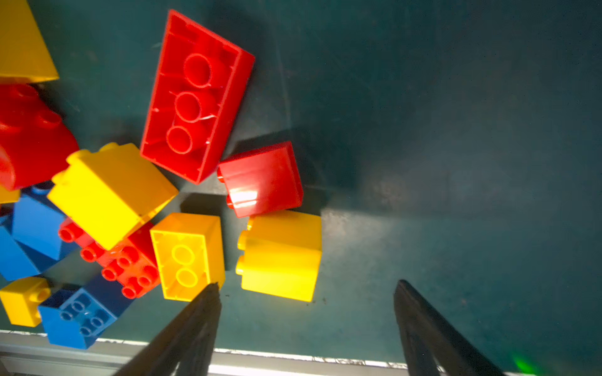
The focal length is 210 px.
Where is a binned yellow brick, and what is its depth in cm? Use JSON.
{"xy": [111, 190], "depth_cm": 10.6}
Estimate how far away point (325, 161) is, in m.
0.124
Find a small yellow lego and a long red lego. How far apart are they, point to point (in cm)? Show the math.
Small yellow lego: at (281, 239), depth ≈ 11.3 cm
Long red lego: at (203, 71), depth ≈ 9.9 cm
Difference in the image plane ≈ 8.5 cm
Depth difference = 11.3 − 9.9 = 1.4 cm
Total distance = √(difference in the image plane² + depth difference²) = √(8.5² + 1.4²) = 8.6 cm
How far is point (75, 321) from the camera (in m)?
0.155
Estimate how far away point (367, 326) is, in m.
0.160
